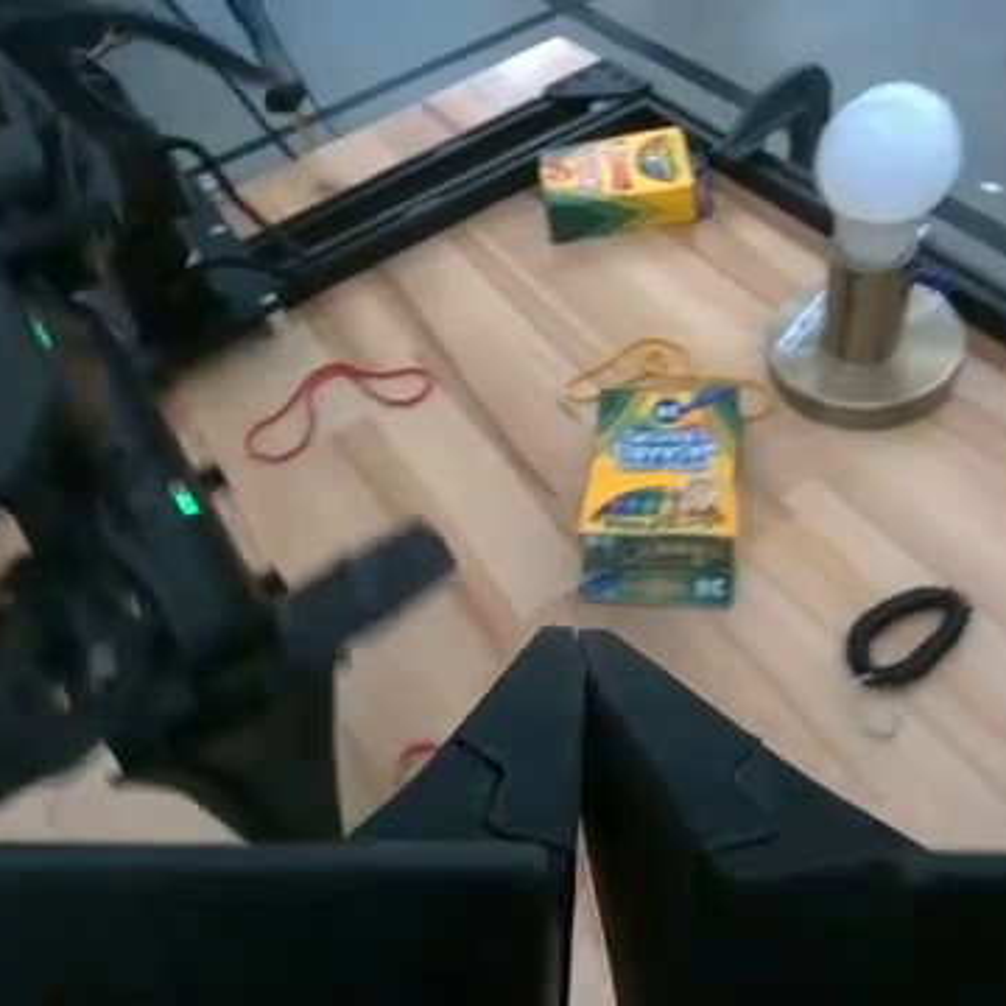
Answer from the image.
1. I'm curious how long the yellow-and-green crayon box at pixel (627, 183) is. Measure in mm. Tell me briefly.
The longest side of the yellow-and-green crayon box at pixel (627, 183) is approximately 104 mm.
